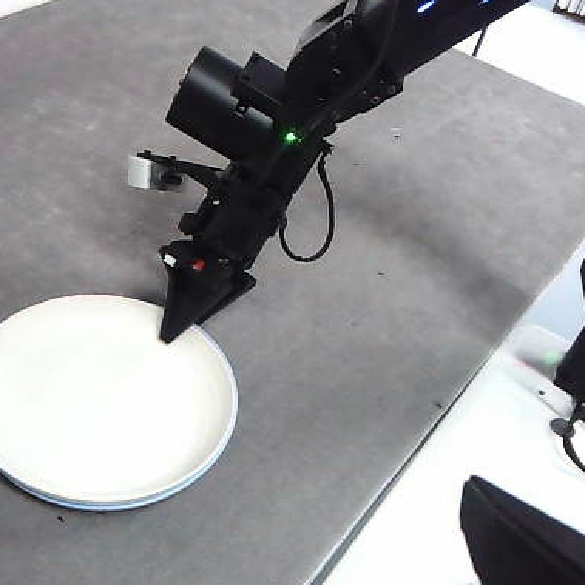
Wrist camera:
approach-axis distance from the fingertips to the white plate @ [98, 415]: 38 cm
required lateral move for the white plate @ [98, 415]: left
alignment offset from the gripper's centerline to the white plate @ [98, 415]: left: 8 cm, down: 18 cm
